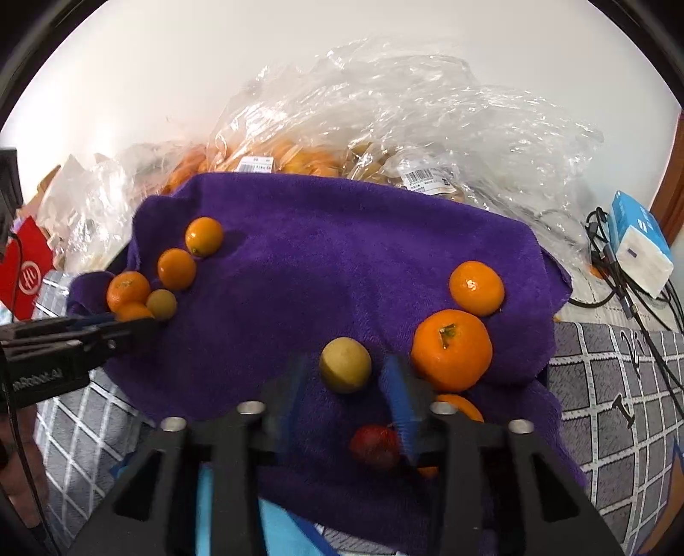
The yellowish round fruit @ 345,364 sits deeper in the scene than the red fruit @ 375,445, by 21 millimeters.
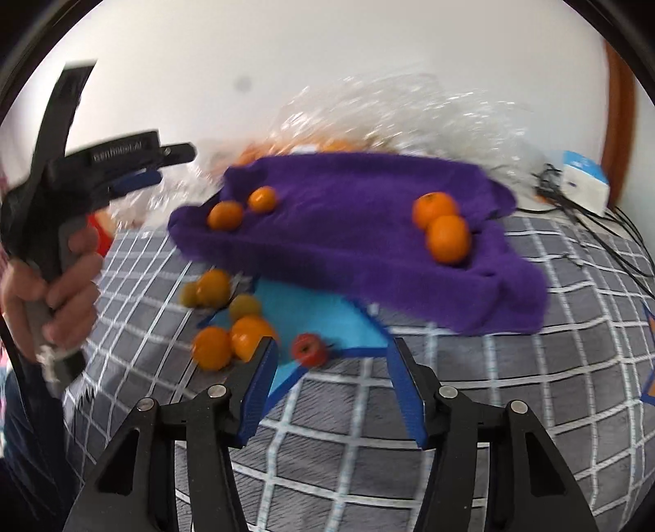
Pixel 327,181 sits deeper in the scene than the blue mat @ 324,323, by 149 millimeters.
